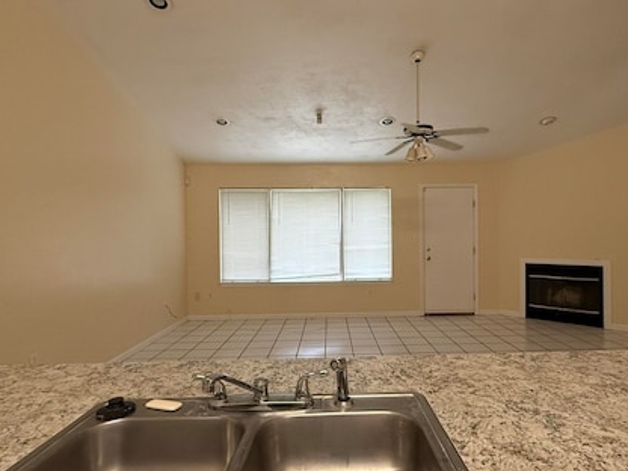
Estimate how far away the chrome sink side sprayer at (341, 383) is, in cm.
95.6
